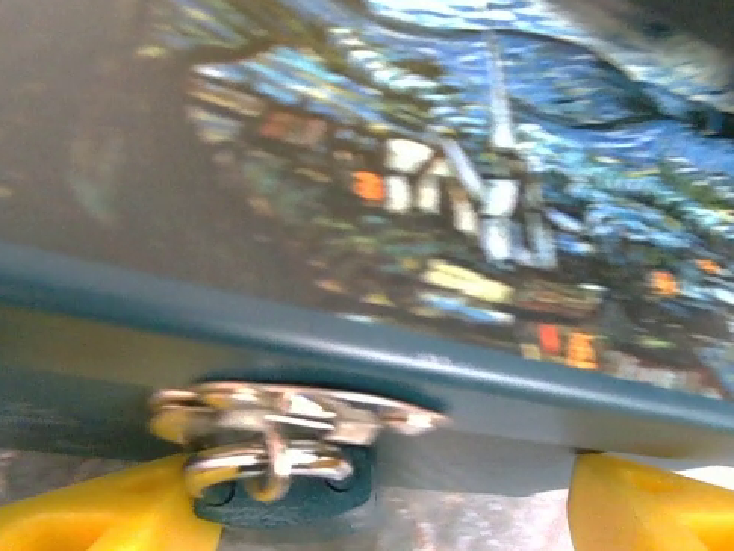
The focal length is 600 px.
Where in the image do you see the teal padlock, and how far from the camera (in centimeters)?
[274,489], 7.4 centimeters

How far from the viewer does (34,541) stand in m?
0.073

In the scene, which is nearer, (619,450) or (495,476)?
(619,450)

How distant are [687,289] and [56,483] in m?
0.097

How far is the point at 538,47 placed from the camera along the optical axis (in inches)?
2.92

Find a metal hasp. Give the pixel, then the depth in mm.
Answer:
[289,420], 65 mm

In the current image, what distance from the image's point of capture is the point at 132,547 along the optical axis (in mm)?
66

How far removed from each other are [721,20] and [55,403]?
8.9cm

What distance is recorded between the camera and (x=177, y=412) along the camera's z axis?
0.068 metres

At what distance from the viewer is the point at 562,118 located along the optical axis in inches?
2.77

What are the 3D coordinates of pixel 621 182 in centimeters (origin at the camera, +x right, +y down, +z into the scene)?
(3.1, -1.1, 7.1)

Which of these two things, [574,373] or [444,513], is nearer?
[574,373]

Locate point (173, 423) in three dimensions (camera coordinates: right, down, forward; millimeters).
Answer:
(-23, 18, 72)

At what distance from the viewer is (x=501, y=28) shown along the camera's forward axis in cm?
7.2

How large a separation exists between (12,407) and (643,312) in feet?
0.251

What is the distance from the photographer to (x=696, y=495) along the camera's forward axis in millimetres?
74

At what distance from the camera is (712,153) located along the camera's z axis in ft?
0.271
